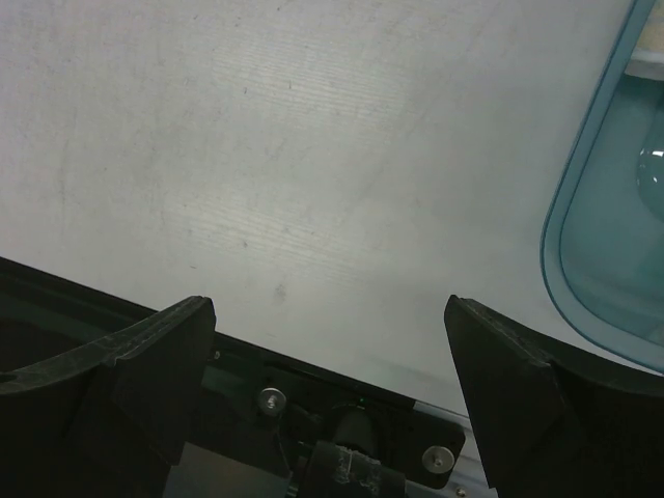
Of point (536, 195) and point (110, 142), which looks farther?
point (110, 142)

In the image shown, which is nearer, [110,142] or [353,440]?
[353,440]

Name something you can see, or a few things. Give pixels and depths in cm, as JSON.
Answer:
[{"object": "light blue tray", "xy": [607, 239], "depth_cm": 32.1}]

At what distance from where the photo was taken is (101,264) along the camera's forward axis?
1.311 ft

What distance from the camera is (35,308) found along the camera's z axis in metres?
0.424

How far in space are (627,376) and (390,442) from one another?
0.343 m

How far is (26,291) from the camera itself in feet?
1.381

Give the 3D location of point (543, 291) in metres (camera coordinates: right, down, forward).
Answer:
(0.177, 0.036, 0.338)

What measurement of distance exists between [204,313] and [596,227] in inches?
12.32

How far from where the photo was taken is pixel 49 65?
364mm

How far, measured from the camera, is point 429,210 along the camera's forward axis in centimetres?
33.8

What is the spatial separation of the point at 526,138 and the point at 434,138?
0.070 meters

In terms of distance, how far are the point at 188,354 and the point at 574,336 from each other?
33.3 cm

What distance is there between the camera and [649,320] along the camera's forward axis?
32.6cm

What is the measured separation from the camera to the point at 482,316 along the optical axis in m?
0.117

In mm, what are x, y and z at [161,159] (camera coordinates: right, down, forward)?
(-152, -80, 366)

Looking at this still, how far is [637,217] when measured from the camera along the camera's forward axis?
0.314 metres
